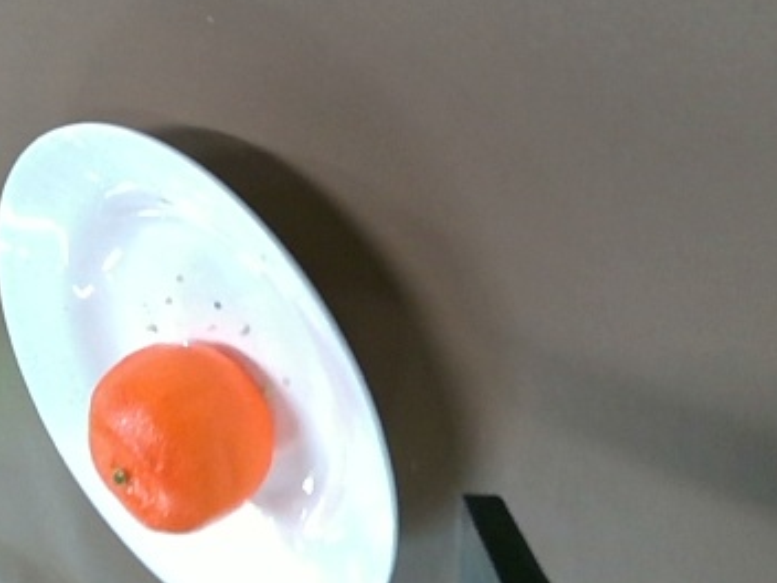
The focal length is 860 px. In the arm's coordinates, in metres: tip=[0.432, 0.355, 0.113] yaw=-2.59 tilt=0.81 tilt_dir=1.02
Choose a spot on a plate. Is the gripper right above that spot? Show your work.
Plate: pixel (126, 248)
Where the gripper would land: (517, 275)
Gap right in the image ≈ -0.168 m
Gap up in the image ≈ -0.047 m (measured parallel to the ground, though from here the point appears above the landing spot)
Image right, in the arm's axes = (cos(yaw), sin(yaw)) = (cos(-2.59), sin(-2.59)) = (-0.852, -0.524)
Image up, in the arm's axes = (-sin(yaw), cos(yaw)) = (0.524, -0.852)
Move = gap right × image right + gap up × image up = -0.168 × (-0.852, -0.524) + (-0.047) × (0.524, -0.852) = (0.119, 0.128) m
Goal = tip + move = (0.432, 0.355) + (0.119, 0.128) = (0.551, 0.483) m
Distance to move = √(0.119² + 0.128²) = 0.175 m
Lined up (within 0.02 m)? 0.175 ≥ 0.02, so no
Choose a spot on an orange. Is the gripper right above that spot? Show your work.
Orange: pixel (182, 418)
Where the gripper would land: (517, 275)
Gap right in the image ≈ -0.098 m
Gap up in the image ≈ -0.077 m
Image right, in the arm's axes = (cos(yaw), sin(yaw)) = (cos(-2.59), sin(-2.59)) = (-0.852, -0.524)
Image up, in the arm's axes = (-sin(yaw), cos(yaw)) = (0.524, -0.852)
Move = gap right × image right + gap up × image up = -0.098 × (-0.852, -0.524) + (-0.077) × (0.524, -0.852) = (0.043, 0.117) m
Goal = tip + move = (0.432, 0.355) + (0.043, 0.117) = (0.475, 0.472) m
Distance to move = √(0.043² + 0.117²) = 0.125 m
Lined up (within 0.02 m)? 0.125 ≥ 0.02, so no
